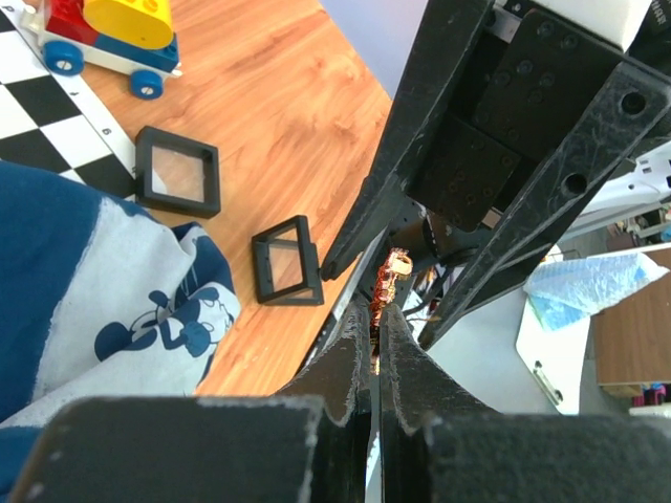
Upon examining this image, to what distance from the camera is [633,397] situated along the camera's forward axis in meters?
3.487

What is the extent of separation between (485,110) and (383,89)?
1.918ft

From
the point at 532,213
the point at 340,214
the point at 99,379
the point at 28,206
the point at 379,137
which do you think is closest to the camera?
the point at 532,213

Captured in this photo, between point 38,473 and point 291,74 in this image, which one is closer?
point 38,473

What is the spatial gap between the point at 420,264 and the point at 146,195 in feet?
1.104

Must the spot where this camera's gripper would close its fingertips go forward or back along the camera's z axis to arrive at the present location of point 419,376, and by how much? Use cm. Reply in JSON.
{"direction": "back", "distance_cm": 6.6}

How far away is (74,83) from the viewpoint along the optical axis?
0.397m

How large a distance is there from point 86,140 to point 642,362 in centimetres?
375.5

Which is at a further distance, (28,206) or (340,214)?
(340,214)

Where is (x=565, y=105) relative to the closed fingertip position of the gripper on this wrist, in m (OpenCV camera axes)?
(0.074, -0.075, 0.016)

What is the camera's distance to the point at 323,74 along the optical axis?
0.633 meters

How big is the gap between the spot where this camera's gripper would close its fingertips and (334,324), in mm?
364

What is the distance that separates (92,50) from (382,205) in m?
0.336

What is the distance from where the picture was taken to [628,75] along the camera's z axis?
0.141 meters

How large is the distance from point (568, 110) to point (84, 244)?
11.19 inches

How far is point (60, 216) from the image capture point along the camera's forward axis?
0.962 feet

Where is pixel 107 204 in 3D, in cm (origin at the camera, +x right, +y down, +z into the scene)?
(-15.4, -3.2, 32.3)

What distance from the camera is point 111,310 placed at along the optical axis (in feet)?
0.980

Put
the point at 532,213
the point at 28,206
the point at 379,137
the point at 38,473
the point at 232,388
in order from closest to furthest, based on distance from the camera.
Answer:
the point at 38,473 → the point at 532,213 → the point at 28,206 → the point at 232,388 → the point at 379,137

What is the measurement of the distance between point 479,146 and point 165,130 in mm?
340

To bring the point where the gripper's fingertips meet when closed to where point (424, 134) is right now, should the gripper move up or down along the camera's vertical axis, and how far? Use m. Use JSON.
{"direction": "up", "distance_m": 0.065}

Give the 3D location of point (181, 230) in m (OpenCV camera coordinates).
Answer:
(-0.124, -0.017, 0.384)

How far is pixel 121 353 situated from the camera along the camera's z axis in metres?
0.270

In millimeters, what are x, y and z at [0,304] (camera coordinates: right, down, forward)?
(-177, 28, 257)

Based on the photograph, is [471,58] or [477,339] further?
[477,339]

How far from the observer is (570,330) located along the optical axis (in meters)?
0.914

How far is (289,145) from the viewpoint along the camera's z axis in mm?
546
